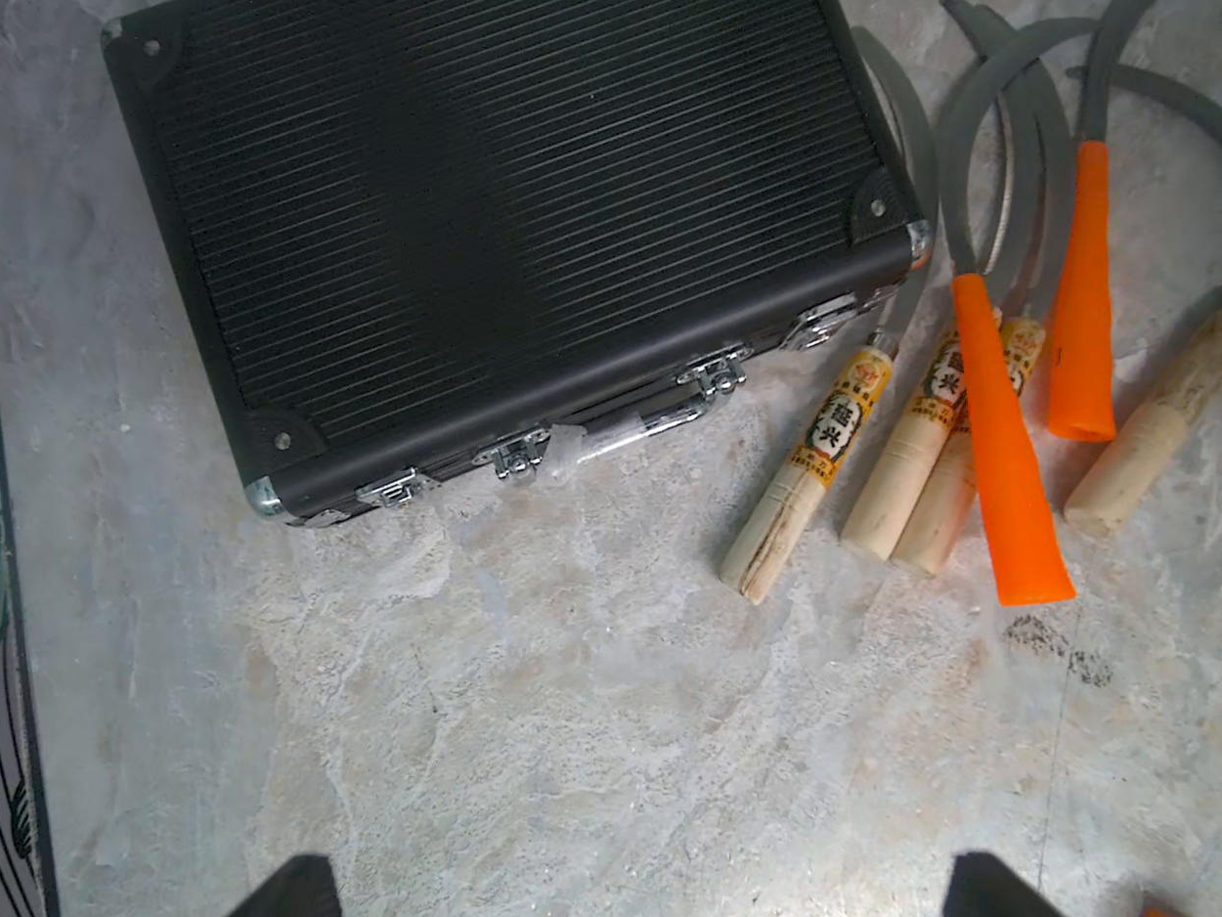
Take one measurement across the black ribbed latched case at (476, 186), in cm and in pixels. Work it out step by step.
True size ≈ 29.2 cm
Edge pixels: (179, 283), (860, 62)
Apparent size = sqrt((860 - 179)^2 + (283 - 62)^2) = 716 px
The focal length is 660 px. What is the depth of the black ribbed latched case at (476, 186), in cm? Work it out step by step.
Distance = focal length * true size / apparent size = 660 * 29.2 / 716 = 26.9 cm
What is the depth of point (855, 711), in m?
0.318
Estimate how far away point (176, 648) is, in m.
0.309
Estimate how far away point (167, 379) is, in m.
0.319
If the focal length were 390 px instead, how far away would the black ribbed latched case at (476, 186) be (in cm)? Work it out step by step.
Distance = focal length * true size / apparent size = 390 * 29.2 / 716 = 15.9 cm
